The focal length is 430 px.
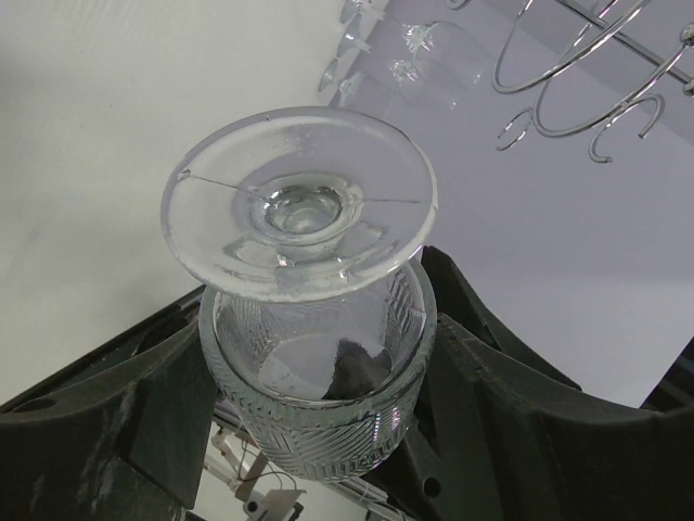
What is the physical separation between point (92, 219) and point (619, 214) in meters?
0.919

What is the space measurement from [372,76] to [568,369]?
747 mm

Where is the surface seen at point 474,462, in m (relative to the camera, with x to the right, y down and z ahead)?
(0.026, 0.041, 0.088)

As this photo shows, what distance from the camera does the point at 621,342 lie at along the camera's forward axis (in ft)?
2.969

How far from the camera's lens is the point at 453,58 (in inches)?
22.96

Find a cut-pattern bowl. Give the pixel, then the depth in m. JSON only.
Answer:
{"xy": [315, 358], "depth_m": 0.129}

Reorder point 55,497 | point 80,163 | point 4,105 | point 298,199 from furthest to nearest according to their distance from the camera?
point 80,163 → point 4,105 → point 298,199 → point 55,497

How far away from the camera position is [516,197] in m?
0.883

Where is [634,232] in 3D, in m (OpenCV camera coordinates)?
(0.576, -0.066, 0.849)

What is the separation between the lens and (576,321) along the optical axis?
0.906m

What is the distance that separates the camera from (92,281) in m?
0.322

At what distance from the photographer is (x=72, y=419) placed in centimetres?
5.7

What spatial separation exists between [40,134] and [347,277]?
182 millimetres

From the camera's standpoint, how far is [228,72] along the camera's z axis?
335 millimetres

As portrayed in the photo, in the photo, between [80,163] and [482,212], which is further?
[482,212]

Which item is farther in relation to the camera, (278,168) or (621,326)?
(621,326)

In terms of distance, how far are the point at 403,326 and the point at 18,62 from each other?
17.6 centimetres

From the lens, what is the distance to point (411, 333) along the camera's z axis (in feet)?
0.432
